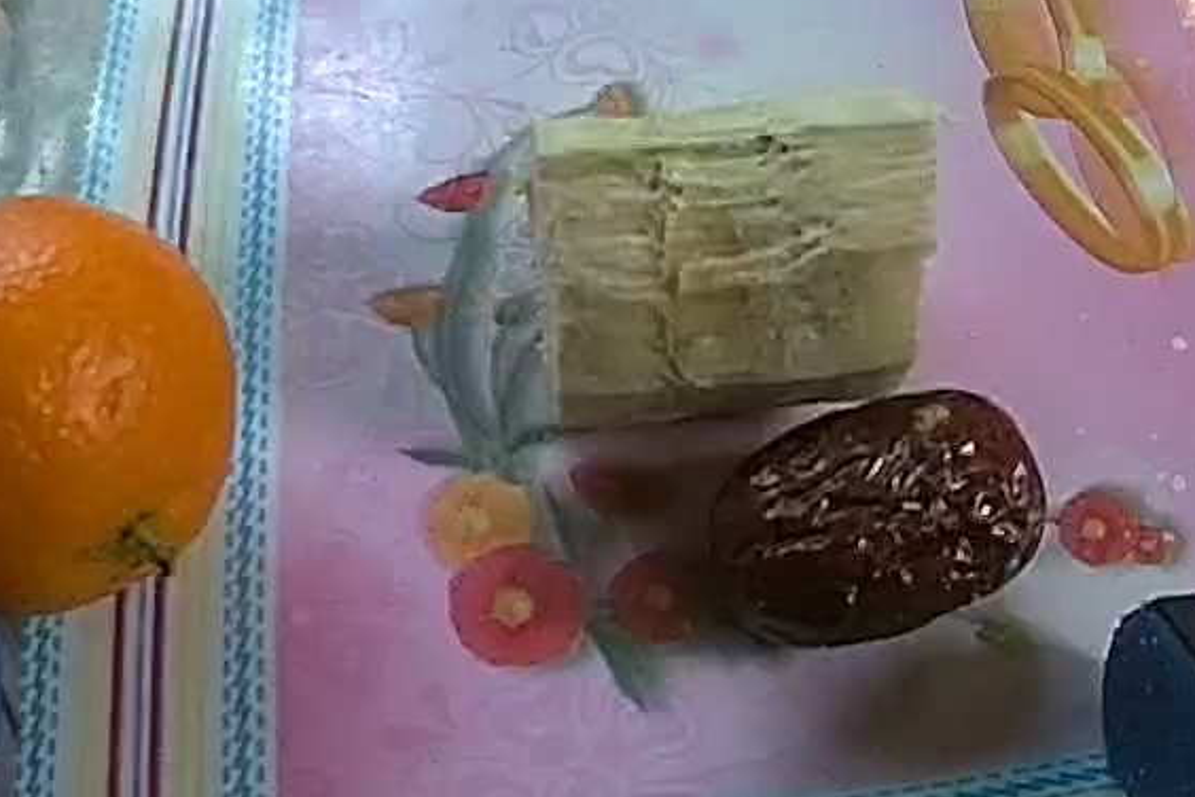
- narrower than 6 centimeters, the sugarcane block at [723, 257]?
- yes
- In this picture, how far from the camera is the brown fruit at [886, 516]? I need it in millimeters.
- 106 millimeters
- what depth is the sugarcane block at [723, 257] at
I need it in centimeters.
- 10.8 centimeters
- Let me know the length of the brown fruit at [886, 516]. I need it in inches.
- 1.2 inches
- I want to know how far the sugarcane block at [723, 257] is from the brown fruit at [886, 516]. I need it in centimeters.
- 2.6 centimeters
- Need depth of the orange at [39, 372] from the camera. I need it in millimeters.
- 95 millimeters
